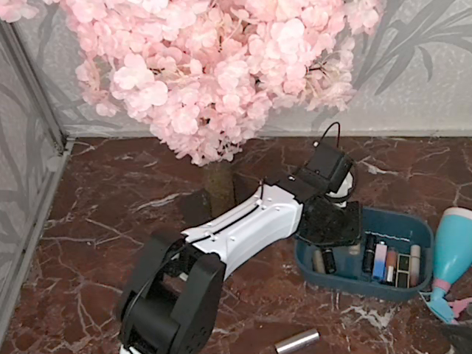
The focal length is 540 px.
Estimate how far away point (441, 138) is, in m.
1.24
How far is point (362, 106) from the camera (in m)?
1.22
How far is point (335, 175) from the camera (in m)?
0.81
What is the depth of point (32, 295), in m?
0.99
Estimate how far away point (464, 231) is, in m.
0.99
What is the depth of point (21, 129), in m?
1.13
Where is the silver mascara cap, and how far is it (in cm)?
(306, 339), 91.0 cm
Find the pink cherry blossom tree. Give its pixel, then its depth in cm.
(207, 17), 68.0 cm
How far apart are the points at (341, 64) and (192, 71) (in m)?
0.24
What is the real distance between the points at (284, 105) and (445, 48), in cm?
49.2
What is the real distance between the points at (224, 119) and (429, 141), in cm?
63.3
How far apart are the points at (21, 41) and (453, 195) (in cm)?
91.6
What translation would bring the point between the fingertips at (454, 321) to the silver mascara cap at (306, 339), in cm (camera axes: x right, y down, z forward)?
-18.7, 8.3, 20.6
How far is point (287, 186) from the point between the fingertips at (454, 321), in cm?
28.0
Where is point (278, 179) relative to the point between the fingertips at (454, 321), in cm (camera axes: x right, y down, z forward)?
-23.0, -18.4, 4.4
